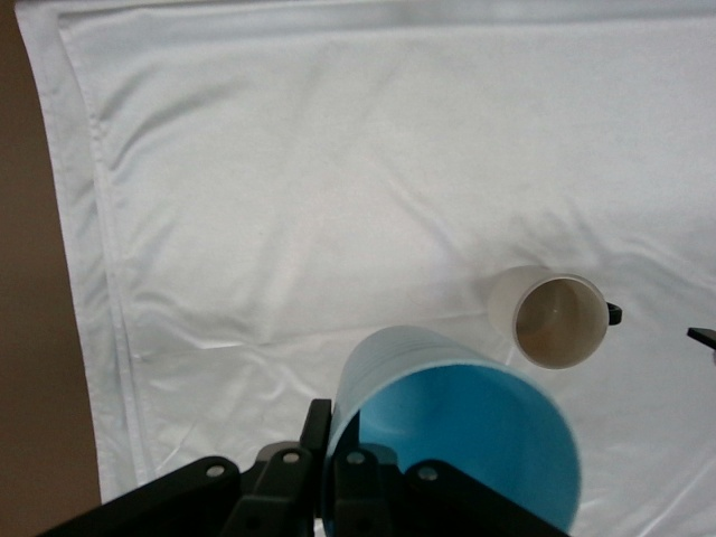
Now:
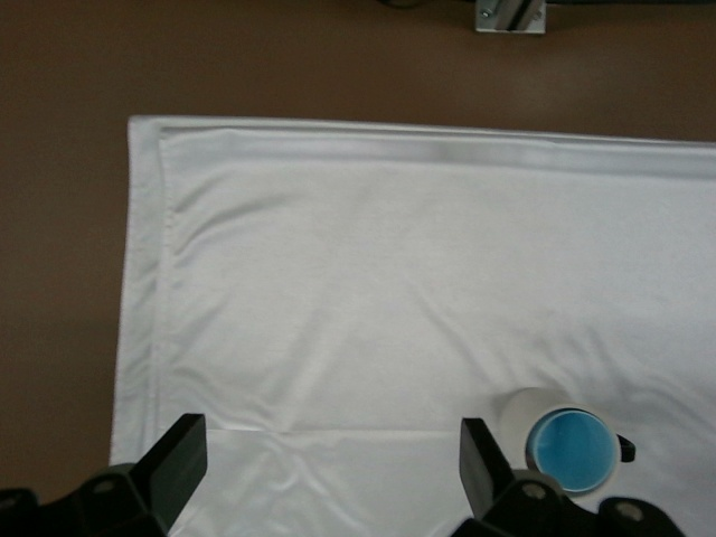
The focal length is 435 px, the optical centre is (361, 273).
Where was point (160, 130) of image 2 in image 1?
[57, 18]
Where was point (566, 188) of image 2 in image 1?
[537, 44]
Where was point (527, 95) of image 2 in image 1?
out of view
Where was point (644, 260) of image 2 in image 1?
[622, 117]
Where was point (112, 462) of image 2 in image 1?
[91, 397]
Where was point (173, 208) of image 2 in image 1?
[97, 116]
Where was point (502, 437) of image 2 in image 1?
[490, 316]
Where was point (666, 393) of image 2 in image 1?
[643, 254]
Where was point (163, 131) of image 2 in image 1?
[62, 18]
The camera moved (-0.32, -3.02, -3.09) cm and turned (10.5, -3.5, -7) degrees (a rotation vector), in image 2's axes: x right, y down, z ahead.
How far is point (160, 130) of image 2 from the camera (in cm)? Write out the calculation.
Match in image 1: (57, 18)
Lens distortion: small
Corrected for the turn = (57, 18) rotated by (-10.5, 3.5, 7) degrees = (143, 94)
Parallax in y = 94 − 130 = -36 px
Pixels from centre = 94 − 273 = -179 px
Depth = (focal length × move down − pixels from centre × move ahead) ÷ parallax = (435 × (-3.02) − (-179) × (-3.09)) ÷ (-36) = (-1313.7 − 553.11) ÷ (-36) = -1866.81 ÷ (-36) = 51.9 cm
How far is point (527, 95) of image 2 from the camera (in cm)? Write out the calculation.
Match in image 1: out of view, so can't triangulate
Depth ≈ 50.5 cm
